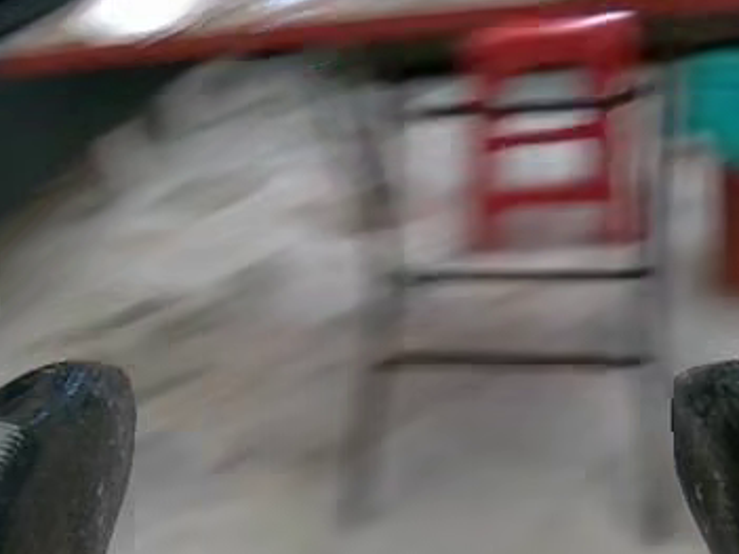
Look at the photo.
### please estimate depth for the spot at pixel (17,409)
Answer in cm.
It's roughly 7.7 centimeters from the lens.

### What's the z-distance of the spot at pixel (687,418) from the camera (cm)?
9.9 centimeters, roughly.

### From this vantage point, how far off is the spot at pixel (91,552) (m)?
It's roughly 0.086 meters from the lens.

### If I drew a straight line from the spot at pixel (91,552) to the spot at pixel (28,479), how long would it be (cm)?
Straight line: 2.1 centimeters.

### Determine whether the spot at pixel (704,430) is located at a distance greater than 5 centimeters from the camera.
Yep.

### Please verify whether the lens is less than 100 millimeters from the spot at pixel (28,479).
Yep.

